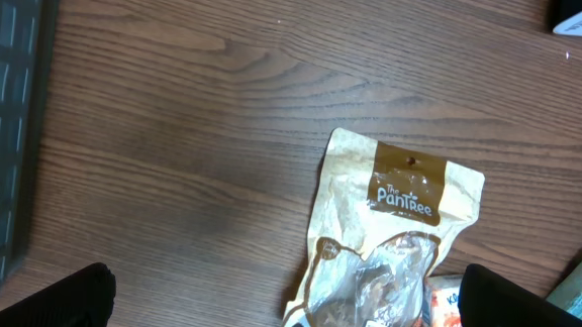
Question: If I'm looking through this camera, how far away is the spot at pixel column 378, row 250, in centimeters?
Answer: 29.5 cm

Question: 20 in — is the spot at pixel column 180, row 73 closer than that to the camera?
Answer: Yes

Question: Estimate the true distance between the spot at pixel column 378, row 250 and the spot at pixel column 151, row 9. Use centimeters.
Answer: 28.9 cm

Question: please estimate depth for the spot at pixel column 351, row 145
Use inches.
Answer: 11.8 in

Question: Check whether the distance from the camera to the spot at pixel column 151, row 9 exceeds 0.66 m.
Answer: No

